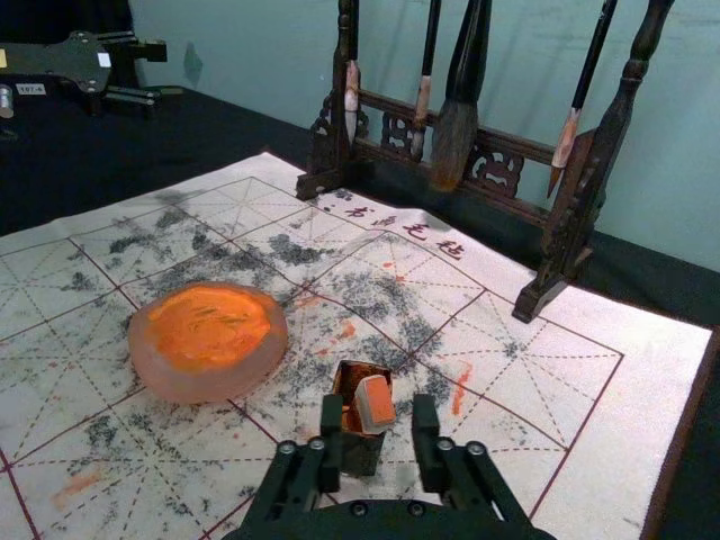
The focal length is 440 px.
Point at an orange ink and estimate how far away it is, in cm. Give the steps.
Pixel: (204, 329)
Edge pixels: (147, 329), (270, 329)
Size in the image = 270 - 147 = 123 px
Physical size ≈ 7.7 cm
Distance from the camera = focal length · physical size / size in the image = 440 · 7.7 / 123 = 27.5 cm
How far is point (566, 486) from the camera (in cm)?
21.2
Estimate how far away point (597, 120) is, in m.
0.385
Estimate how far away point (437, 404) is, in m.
0.251
